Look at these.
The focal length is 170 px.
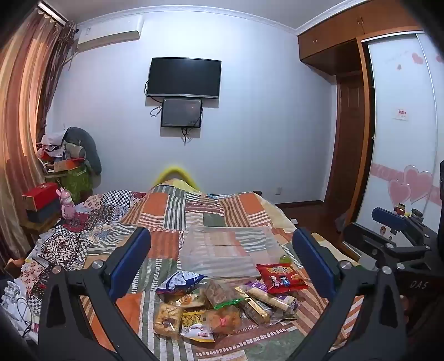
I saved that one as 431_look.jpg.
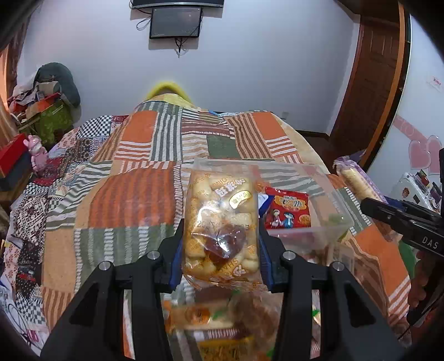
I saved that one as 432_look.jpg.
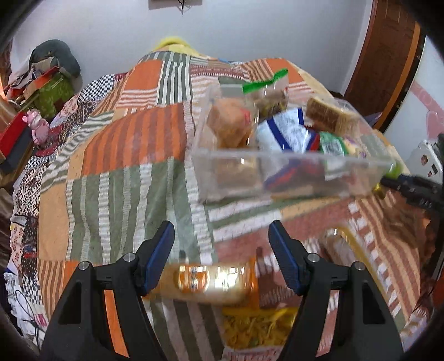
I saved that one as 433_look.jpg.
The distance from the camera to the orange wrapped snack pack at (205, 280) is 13 centimetres.
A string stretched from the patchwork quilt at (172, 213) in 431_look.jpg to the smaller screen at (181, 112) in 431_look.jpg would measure 111 centimetres.
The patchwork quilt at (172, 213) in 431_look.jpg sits 81 centimetres from the camera.
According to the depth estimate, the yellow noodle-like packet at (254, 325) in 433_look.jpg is 10 centimetres from the camera.
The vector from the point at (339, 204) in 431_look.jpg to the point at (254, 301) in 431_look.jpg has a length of 231 centimetres.
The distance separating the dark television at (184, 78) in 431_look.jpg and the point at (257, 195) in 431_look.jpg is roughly 132 centimetres.
